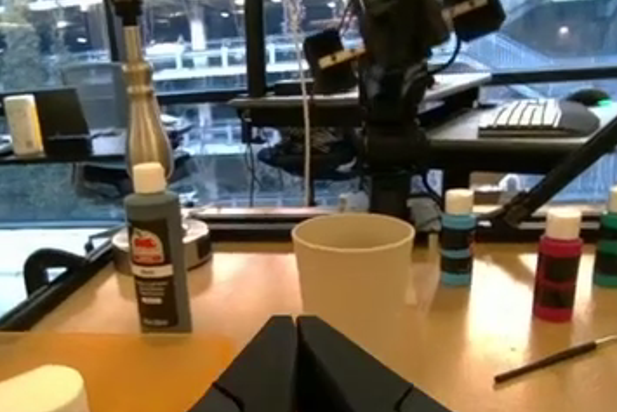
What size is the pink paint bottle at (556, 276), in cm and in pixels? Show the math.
Actual size ≈ 10.3 cm
Endpoints: (550, 321), (566, 209)
Apparent size = √((566 - 550)² + (321 - 209)²) = 113 px
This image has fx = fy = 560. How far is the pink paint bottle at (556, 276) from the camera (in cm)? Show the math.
Depth = focal length × actual size / apparent size = 560 × 10.3 / 113 = 51.0 cm
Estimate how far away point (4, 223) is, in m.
4.036
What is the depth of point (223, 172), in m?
3.334
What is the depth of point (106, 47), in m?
3.184
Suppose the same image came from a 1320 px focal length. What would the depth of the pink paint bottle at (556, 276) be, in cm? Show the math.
Depth = focal length × actual size / apparent size = 1320 × 10.3 / 113 = 120.3 cm
